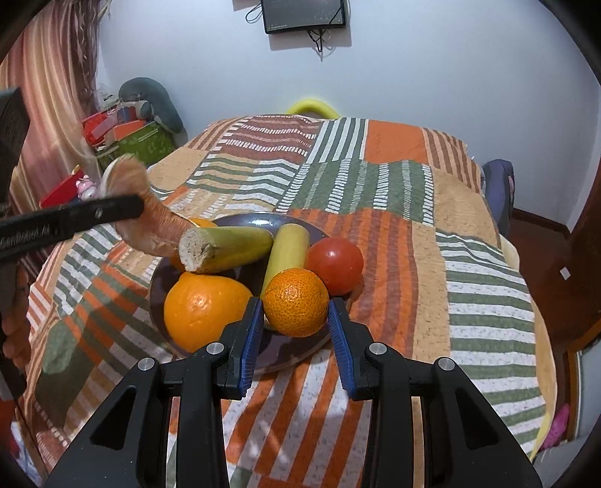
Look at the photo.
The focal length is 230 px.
I'm trying to figure out if the grey cushion @ (150, 98) or the red tomato @ (334, 263) is closer to the camera. Which?
The red tomato.

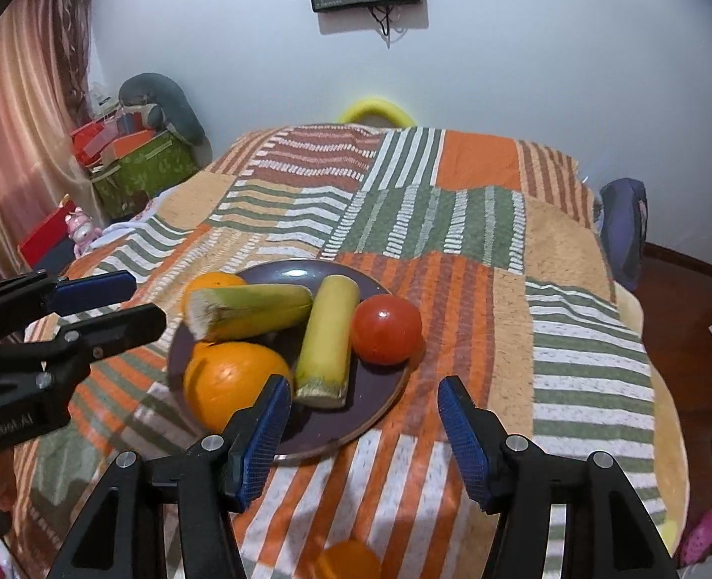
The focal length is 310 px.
I'm trying to figure out if the red tomato @ (388, 329) or the green box @ (141, 169) is closer to the camera. Which?
The red tomato.

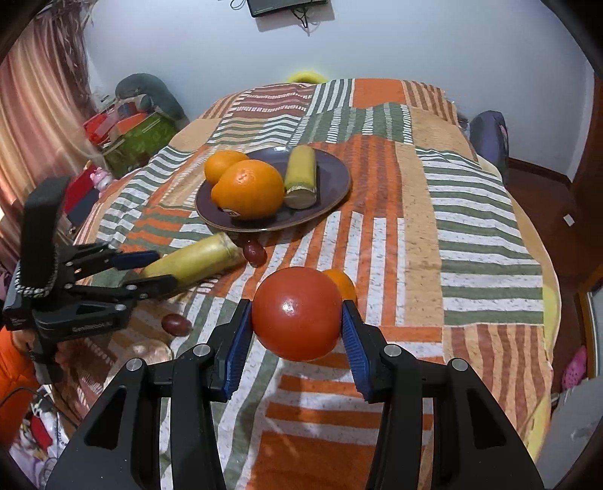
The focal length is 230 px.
I'm trying to figure out if the quilt @ (471, 225) or pixel (334, 170) is closer to the camera. Which?
The quilt @ (471, 225).

